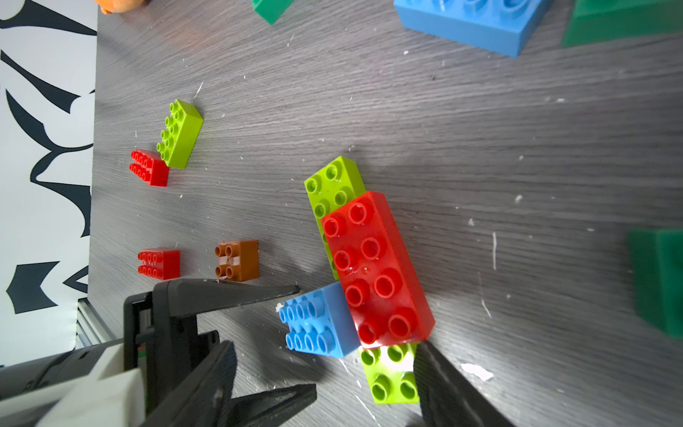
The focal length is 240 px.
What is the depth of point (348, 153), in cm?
16.3
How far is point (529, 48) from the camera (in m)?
0.109
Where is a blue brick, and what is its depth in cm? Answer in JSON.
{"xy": [316, 315], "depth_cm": 12.1}
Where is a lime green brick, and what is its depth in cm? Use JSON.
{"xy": [183, 122], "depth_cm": 26.0}
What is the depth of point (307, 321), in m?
0.129
